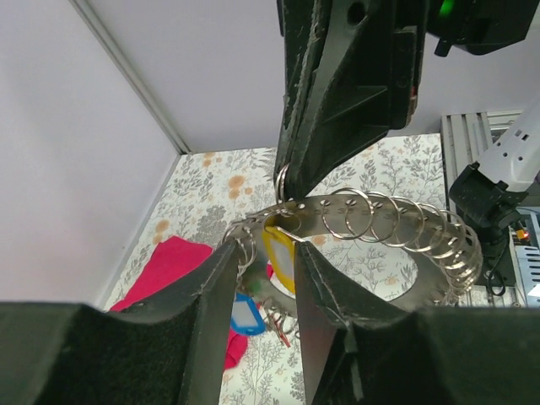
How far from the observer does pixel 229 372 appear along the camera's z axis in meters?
0.557

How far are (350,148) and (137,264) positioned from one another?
0.733 metres

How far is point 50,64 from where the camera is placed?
25.90 inches

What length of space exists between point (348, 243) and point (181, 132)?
62.4 cm

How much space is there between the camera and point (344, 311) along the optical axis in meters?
0.071

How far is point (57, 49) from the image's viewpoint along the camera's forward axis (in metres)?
0.673

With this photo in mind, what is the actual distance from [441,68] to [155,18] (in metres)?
0.622

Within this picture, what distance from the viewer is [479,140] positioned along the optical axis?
68.2cm

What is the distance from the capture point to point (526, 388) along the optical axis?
29 mm

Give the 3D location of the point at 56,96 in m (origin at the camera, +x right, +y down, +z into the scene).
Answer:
(-0.446, -0.228, 0.669)

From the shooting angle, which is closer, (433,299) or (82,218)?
(433,299)

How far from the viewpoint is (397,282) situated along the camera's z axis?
0.558m

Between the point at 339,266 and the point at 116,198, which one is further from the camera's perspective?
the point at 116,198

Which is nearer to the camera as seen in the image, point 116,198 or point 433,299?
point 433,299

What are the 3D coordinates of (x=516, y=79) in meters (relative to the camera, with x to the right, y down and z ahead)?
(0.495, -0.257, 0.655)

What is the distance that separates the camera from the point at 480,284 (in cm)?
51.3

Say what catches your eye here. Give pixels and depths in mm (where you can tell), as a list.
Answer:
- keyring (381,221)
- blue tag (245,319)
- yellow key tag (280,253): 155 mm

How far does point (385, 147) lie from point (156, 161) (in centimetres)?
62.3
